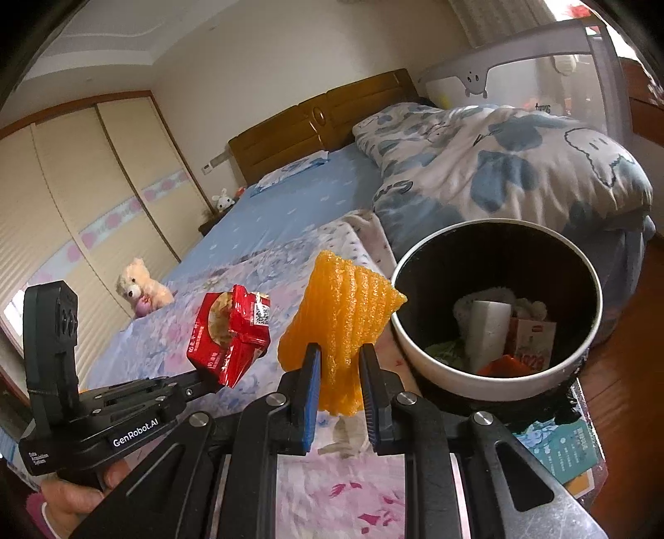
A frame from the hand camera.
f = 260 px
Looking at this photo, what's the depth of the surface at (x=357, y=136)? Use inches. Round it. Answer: Approximately 68 in.
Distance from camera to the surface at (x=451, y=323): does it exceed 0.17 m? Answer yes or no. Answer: Yes.
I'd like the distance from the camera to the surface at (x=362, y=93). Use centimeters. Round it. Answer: Approximately 173 cm.
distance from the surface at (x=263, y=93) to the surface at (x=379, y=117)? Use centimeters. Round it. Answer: Approximately 111 cm.
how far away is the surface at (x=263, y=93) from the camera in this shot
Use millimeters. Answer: Approximately 1779 mm.
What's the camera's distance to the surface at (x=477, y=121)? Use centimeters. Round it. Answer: Approximately 55 cm.
